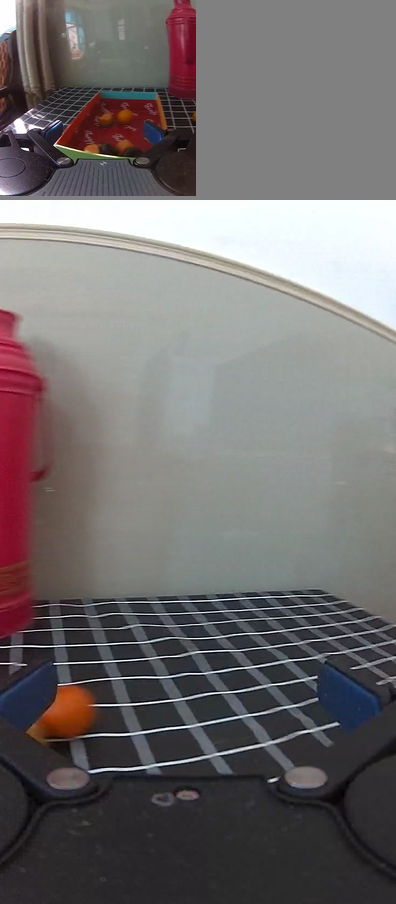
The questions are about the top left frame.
What's the minimum gripper opening that fits around the round orange at pixel x=125, y=116 (millimeters)? Just the number.

38

Need the closer of the round orange at pixel x=125, y=116 and the tall pink-red thermos at pixel x=185, y=51 to the camera.

round orange

Work out how far the tall pink-red thermos at pixel x=185, y=51 is from the round orange at pixel x=125, y=116. (Unit: millimeters) Just the number.

276

